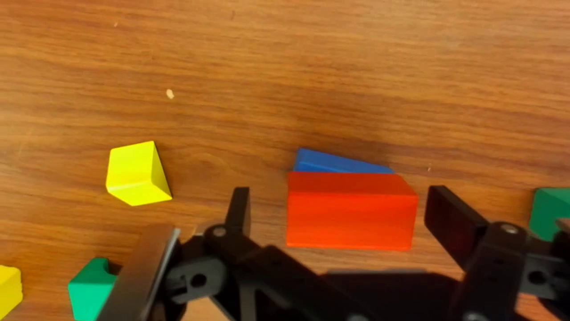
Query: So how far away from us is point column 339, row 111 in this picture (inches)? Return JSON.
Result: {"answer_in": 8.0}
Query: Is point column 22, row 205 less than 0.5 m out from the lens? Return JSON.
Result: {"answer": true}
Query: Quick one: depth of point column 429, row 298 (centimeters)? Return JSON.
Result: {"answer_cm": 8.5}
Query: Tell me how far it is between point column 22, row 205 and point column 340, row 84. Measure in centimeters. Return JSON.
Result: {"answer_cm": 23.2}
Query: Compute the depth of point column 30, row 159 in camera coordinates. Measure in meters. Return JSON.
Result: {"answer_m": 0.218}
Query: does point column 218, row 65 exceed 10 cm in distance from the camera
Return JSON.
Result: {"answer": true}
